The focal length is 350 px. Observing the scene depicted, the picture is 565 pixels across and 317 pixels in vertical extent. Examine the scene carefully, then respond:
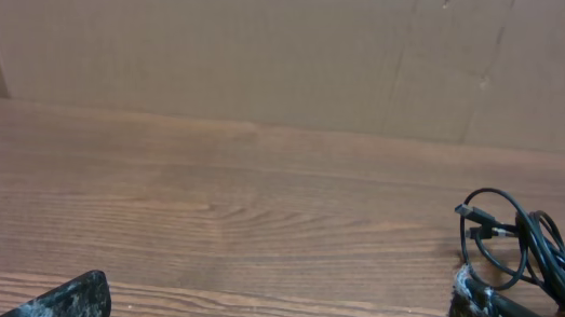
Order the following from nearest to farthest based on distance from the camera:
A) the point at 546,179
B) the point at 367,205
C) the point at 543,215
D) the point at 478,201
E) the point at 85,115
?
the point at 543,215 < the point at 367,205 < the point at 478,201 < the point at 546,179 < the point at 85,115

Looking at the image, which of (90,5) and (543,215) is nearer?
(543,215)

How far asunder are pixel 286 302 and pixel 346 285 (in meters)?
0.059

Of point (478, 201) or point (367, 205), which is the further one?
point (478, 201)

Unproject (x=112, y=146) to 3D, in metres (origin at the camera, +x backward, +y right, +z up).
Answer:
(-0.510, -0.246, 0.018)

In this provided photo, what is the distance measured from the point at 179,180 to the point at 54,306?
37.9 centimetres

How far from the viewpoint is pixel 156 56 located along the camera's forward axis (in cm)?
58.5

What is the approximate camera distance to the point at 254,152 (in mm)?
525

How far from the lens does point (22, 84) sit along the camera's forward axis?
2.036ft

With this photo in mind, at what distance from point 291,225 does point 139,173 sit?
0.694 ft

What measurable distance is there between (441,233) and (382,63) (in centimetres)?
30.1

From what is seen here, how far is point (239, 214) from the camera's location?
392mm

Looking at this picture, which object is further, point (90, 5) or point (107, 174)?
point (90, 5)

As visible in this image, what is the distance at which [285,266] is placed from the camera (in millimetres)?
328

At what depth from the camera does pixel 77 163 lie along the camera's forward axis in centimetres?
46.0

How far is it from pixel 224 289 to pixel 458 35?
51.1cm

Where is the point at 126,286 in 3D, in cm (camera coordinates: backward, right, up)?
(-29.3, -13.2, -10.9)

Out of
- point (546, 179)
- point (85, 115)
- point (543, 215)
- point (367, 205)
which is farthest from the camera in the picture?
point (85, 115)

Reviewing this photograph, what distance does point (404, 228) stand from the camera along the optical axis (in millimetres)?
395

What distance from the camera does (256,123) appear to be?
62.6 cm

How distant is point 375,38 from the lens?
1.824ft

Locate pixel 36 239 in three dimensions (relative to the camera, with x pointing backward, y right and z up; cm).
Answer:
(-33.2, -23.6, -7.8)

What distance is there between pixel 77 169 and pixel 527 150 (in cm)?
72.1
